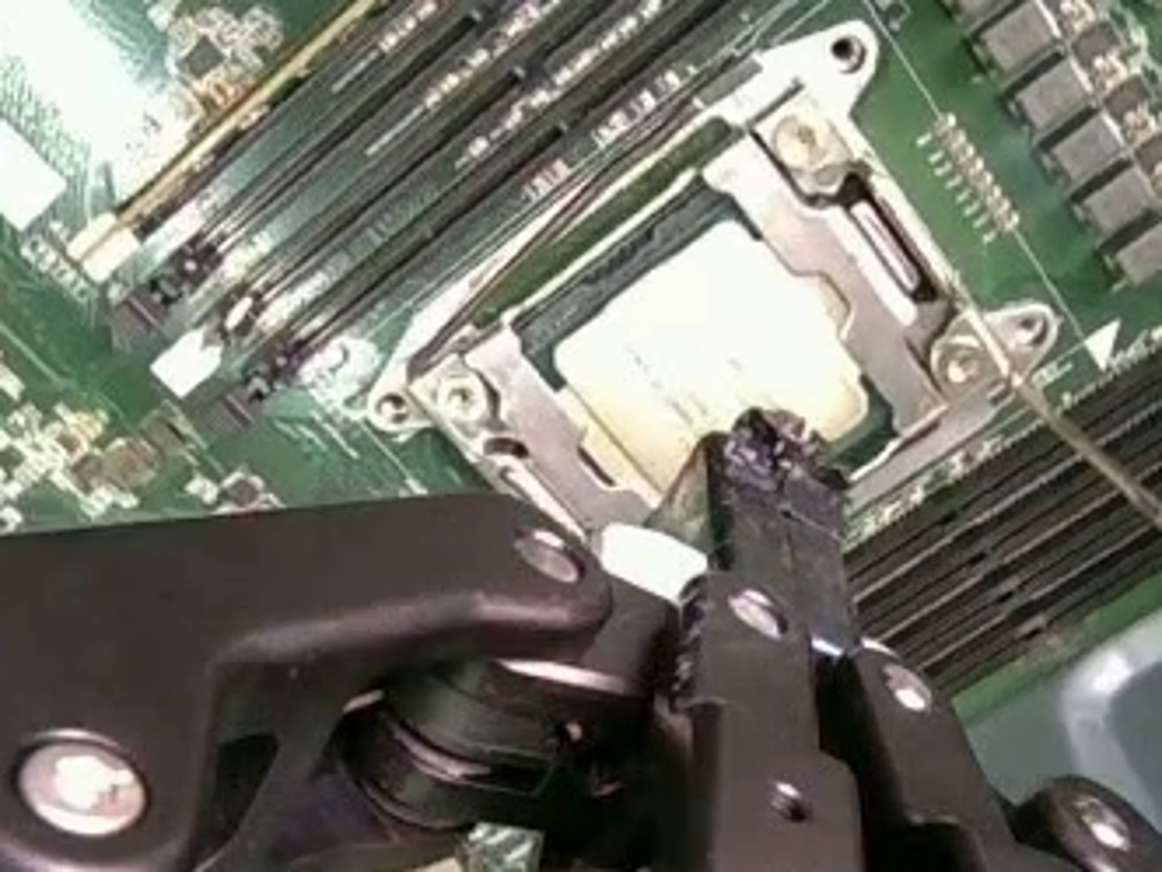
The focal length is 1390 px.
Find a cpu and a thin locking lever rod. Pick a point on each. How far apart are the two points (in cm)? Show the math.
Cpu: at (705, 344), depth ≈ 22.6 cm
Thin locking lever rod: at (1125, 485), depth ≈ 24.3 cm
Offset in the image plane ≈ 7.8 cm
Depth offset = 24.3 - 22.6 = 1.7 cm
Distance = √(offset in the image plane² + depth offset²) = √(7.8² + 1.7²) = 8.0 cm
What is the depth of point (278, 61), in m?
0.210
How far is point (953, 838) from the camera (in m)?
0.102
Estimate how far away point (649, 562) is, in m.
0.136
